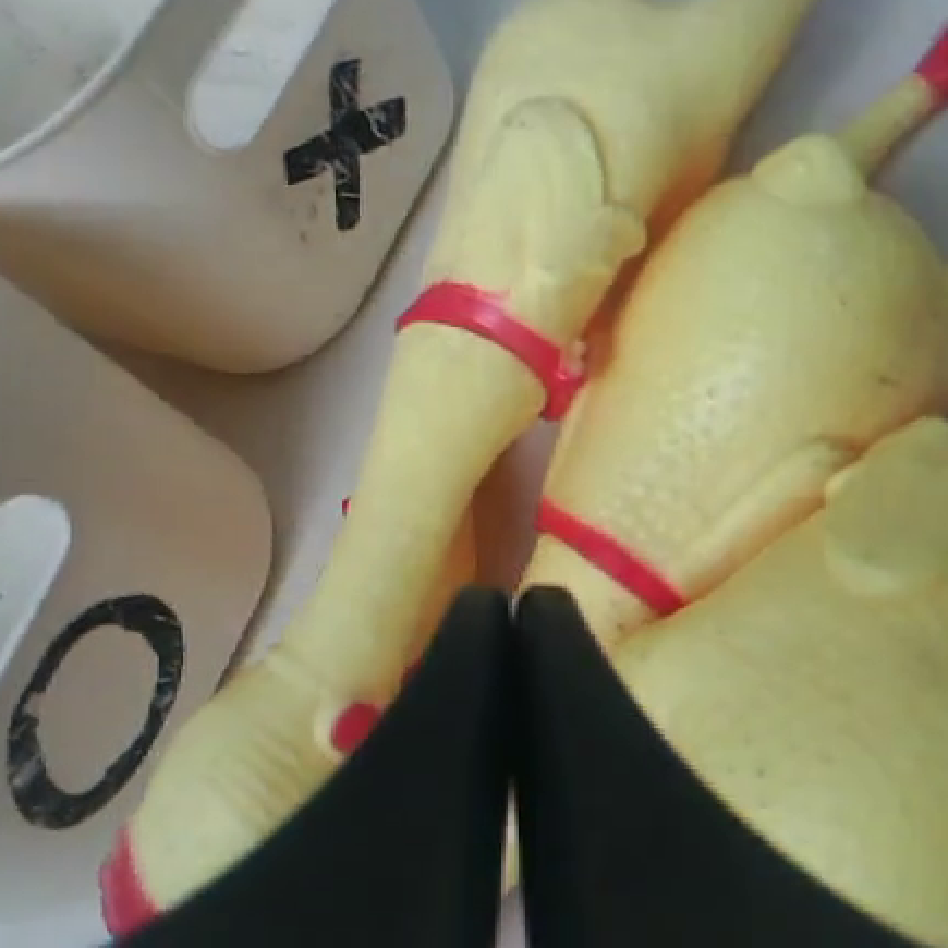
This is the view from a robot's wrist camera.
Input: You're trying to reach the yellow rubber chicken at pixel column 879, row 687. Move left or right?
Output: Right!
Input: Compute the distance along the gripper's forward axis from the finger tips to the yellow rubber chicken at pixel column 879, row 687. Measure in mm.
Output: 65 mm.
